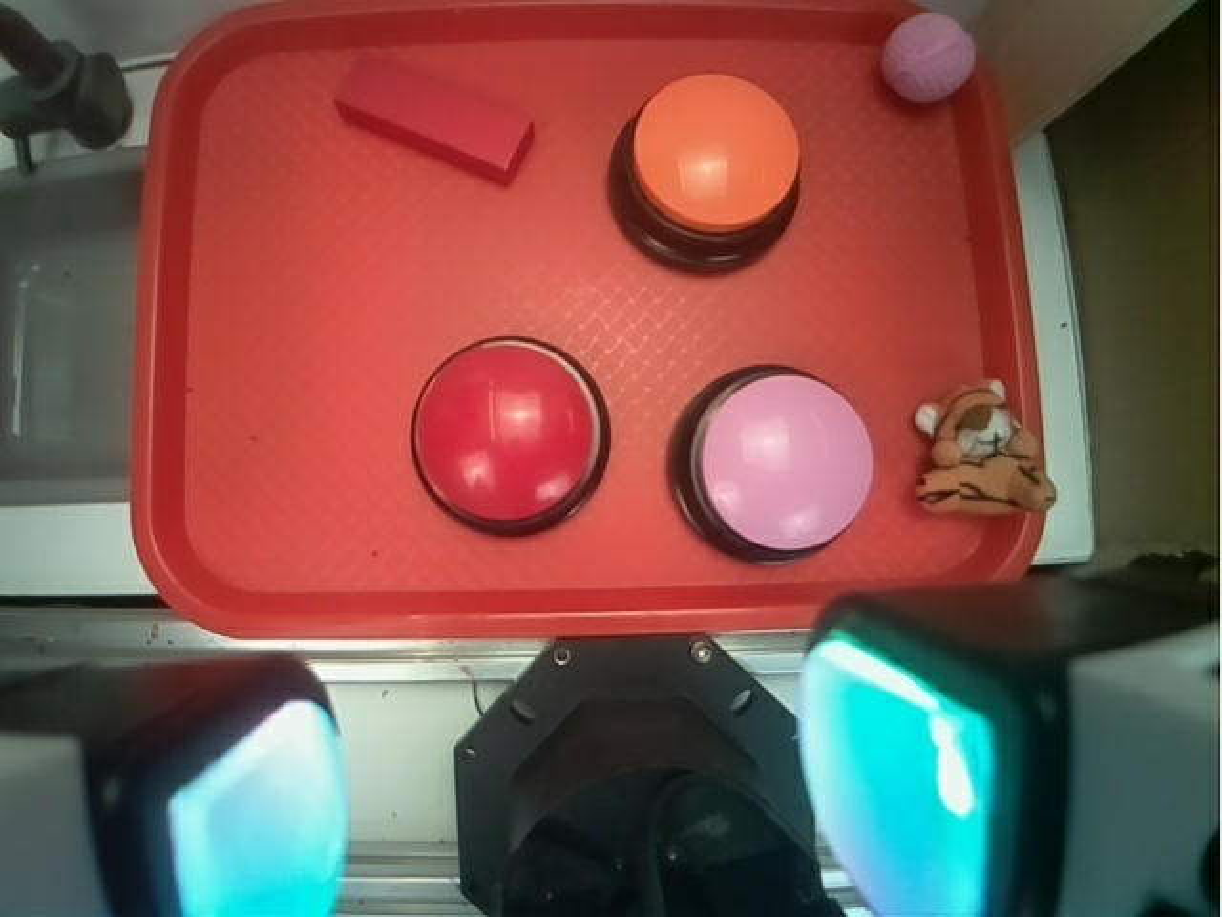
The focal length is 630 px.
[request] Hey, how wide's the pink button at [778, 463]?
[reply] around 7.5cm
[request] What's the depth of the pink button at [778, 463] in this frame?
[reply] around 25.3cm
